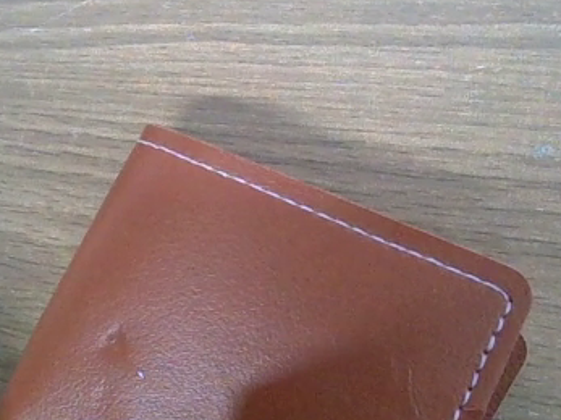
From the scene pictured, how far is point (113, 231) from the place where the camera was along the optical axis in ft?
0.365

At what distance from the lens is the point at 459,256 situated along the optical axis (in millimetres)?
100

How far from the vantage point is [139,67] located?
0.136 meters

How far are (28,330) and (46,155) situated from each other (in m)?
0.038

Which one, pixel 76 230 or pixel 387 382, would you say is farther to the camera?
pixel 76 230

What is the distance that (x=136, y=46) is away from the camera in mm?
137

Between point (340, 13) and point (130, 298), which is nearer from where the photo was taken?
point (130, 298)

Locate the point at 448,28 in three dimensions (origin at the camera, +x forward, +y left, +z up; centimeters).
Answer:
(12.7, -3.2, 3.4)

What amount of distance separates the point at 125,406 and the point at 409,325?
5.0cm

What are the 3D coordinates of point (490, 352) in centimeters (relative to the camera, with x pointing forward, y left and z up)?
(9.6, -3.1, -2.2)

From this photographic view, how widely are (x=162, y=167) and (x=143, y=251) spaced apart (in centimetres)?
1.5

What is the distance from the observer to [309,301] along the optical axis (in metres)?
0.103

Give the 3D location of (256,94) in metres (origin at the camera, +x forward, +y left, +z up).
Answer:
(0.130, 0.005, 0.023)

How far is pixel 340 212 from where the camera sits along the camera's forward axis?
105 millimetres

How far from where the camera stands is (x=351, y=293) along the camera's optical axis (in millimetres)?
102

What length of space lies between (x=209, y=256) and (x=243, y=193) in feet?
0.040

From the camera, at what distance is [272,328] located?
4.07 inches

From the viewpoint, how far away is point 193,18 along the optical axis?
0.136m

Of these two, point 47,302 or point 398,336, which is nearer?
point 398,336

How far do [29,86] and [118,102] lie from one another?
0.075 ft

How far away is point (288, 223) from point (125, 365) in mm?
38
